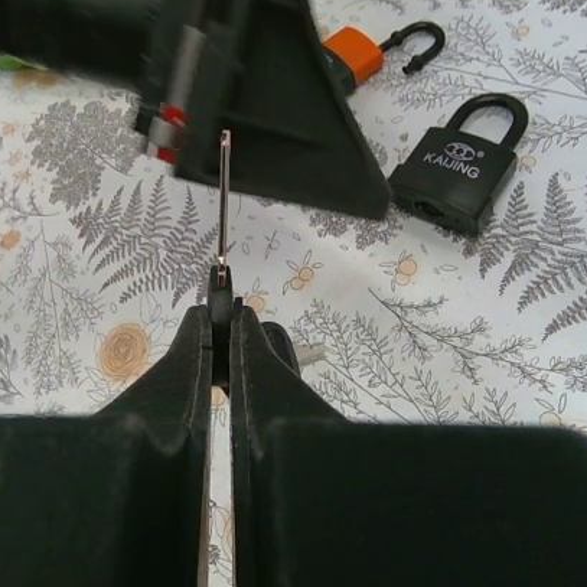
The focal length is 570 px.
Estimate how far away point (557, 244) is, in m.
0.294
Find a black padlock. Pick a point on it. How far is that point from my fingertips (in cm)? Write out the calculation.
Where the fingertips would meet: pixel (224, 320), depth: about 14.9 cm
Black padlock: pixel (449, 183), depth: about 30.5 cm
Ahead = object depth - fingertip depth = 30.5 - 14.9 = 15.6 cm
Right of the fingertips: about 12.0 cm
Down from the fingertips: about -5.3 cm
Total distance = sqrt(ahead^2 + right^2 + down^2) = sqrt(15.6^2 + 12.0^2 + (-5.3)^2) = 20.4 cm
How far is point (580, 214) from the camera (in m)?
0.295
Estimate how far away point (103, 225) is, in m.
0.445
